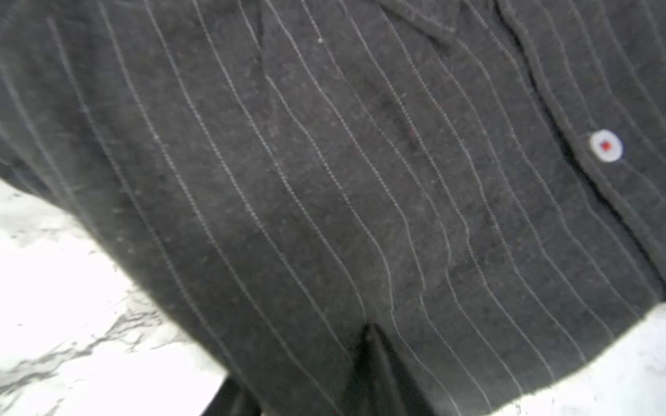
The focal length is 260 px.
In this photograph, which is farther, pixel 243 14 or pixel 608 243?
pixel 608 243

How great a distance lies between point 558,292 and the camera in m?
0.11

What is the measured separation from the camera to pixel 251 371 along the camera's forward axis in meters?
0.08

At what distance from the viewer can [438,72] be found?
0.329ft

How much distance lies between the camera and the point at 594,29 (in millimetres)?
110

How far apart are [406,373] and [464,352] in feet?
0.17

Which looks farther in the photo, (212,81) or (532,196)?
(532,196)

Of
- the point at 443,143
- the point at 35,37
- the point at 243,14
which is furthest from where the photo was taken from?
the point at 443,143

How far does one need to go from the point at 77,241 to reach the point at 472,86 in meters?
0.16

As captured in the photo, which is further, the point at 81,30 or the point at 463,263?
the point at 463,263

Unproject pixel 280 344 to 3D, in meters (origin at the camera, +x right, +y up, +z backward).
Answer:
(-0.017, -0.040, -0.084)

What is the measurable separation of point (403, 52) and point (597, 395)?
0.22 metres

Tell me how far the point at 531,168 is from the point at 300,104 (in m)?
0.09

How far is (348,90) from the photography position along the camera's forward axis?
0.09m

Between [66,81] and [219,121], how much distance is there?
0.04m

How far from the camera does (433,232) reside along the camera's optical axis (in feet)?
0.34

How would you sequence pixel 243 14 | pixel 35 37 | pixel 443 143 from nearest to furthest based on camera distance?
pixel 35 37 < pixel 243 14 < pixel 443 143

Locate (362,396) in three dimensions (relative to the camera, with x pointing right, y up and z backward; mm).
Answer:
(9, -57, -91)

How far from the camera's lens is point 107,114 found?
66 millimetres

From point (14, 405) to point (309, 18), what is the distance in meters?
0.16

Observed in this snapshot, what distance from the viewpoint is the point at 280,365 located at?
81 mm

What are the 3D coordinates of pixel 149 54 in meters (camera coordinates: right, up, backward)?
(-0.052, 0.041, -0.070)

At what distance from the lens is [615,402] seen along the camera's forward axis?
17.8 cm
